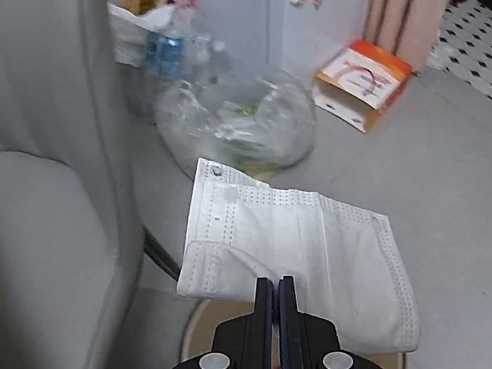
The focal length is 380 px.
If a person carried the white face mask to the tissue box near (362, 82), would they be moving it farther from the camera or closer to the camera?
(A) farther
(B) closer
(A)
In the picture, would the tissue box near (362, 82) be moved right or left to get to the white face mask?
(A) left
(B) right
(A)
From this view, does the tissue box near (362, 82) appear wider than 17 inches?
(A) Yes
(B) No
(B)
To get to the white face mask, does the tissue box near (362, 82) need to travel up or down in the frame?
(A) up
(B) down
(B)
